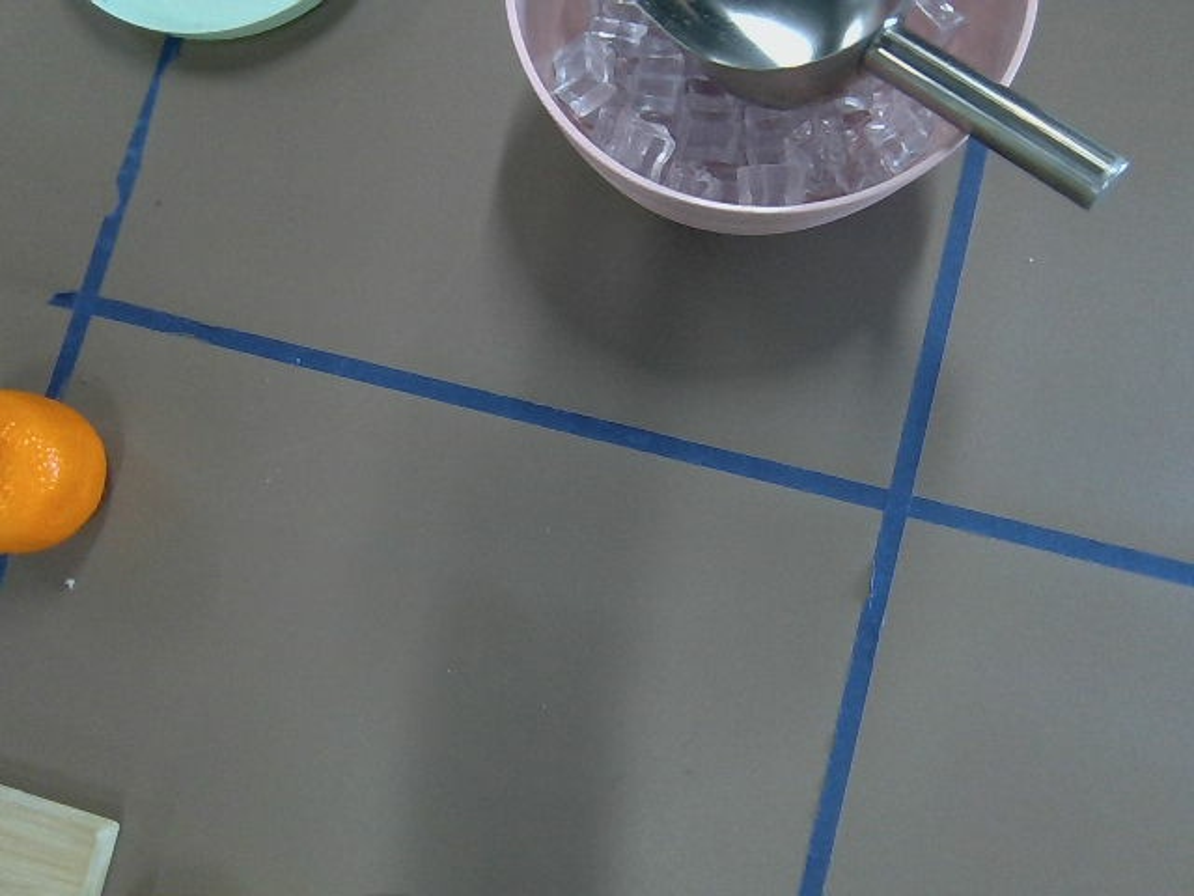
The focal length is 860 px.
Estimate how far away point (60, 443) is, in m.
0.378
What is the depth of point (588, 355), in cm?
40.4
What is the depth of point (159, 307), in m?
0.420
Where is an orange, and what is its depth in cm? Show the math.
Pixel: (51, 452)
Edge pixels: (53, 400), (53, 544)
Span in pixels = 544 - 400 = 144 px
Real span ≈ 6.4 cm
Distance from the camera = focal length × real span / span in pixels = 860 × 6.4 / 144 = 38.2 cm
